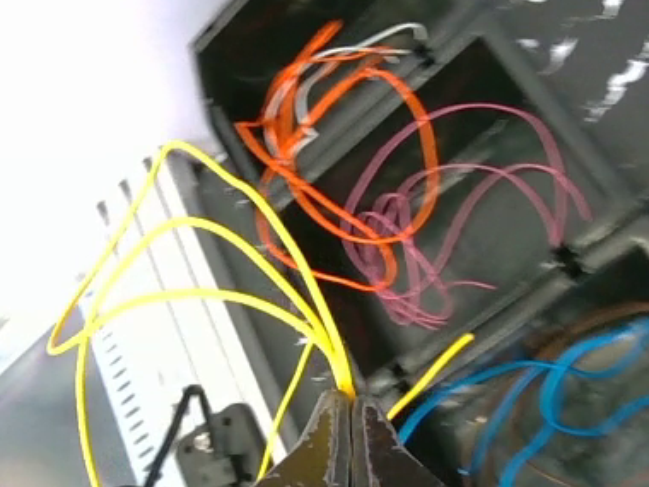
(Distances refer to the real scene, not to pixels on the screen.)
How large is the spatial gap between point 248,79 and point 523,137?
179 millimetres

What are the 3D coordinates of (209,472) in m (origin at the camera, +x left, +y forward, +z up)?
(0.077, 0.436, -0.152)

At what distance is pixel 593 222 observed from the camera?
0.262 meters

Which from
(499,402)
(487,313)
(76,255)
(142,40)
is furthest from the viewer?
(76,255)

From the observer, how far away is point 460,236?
37.8 centimetres

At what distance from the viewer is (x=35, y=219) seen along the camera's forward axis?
1.797 ft

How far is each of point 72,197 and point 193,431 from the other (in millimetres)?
217

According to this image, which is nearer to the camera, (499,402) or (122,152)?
(499,402)

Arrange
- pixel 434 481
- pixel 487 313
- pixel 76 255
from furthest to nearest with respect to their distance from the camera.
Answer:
pixel 76 255 > pixel 487 313 > pixel 434 481

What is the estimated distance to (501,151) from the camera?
14.70 inches

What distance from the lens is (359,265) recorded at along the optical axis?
406 millimetres

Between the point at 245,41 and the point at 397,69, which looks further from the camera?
the point at 245,41

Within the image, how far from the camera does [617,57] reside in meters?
0.348

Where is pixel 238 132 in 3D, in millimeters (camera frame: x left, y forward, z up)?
(54, 438, 70)

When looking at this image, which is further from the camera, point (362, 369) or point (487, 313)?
point (362, 369)

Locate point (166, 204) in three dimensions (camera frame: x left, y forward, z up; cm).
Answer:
(11.9, 51.9, 2.9)

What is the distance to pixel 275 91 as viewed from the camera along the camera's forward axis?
0.455 metres

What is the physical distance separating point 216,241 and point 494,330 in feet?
0.901

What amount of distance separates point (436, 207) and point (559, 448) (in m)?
0.150

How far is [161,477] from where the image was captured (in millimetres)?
466

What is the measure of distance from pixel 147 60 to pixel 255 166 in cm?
11.0

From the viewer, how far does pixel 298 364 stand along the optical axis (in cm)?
43.6

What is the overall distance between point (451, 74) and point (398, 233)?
10.3 cm
